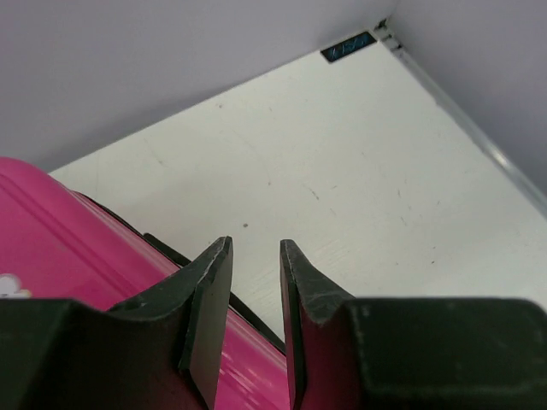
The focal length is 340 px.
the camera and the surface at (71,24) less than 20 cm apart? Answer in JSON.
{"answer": false}
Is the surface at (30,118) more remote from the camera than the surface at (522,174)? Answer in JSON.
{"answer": false}
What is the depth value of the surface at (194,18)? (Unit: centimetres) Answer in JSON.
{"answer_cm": 41.3}
